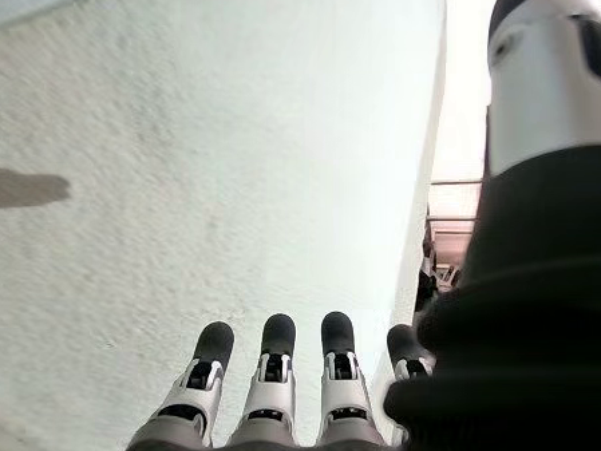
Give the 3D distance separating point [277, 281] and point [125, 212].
7.2 in
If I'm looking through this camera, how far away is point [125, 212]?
10.8 in
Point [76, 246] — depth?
10.4 in
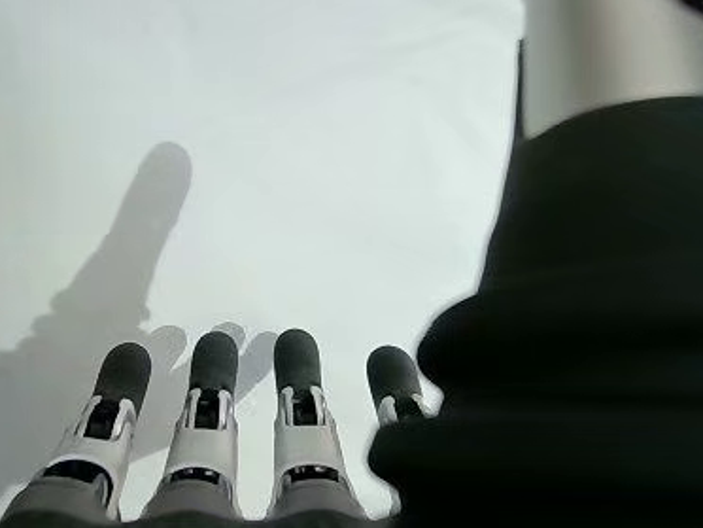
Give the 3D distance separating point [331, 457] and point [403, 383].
1.1 in
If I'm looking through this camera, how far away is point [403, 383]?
5.5 in
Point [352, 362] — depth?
9.2 in
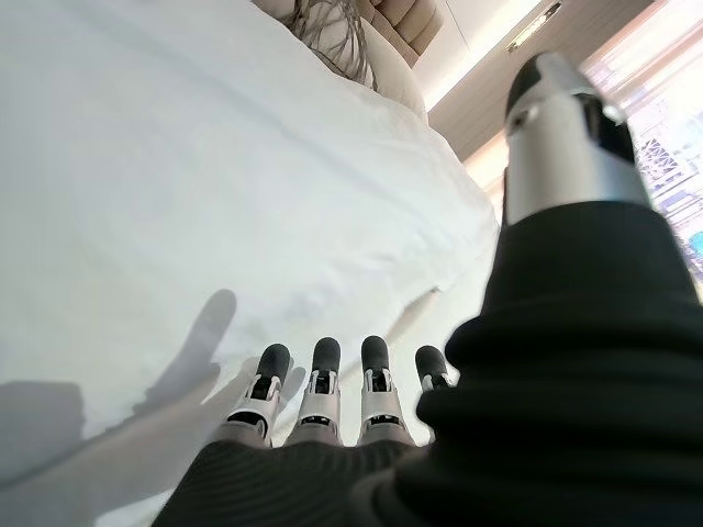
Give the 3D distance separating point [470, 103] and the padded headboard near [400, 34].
38.0 in
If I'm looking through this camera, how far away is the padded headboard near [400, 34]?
61.2 in
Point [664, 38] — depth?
80.7 in
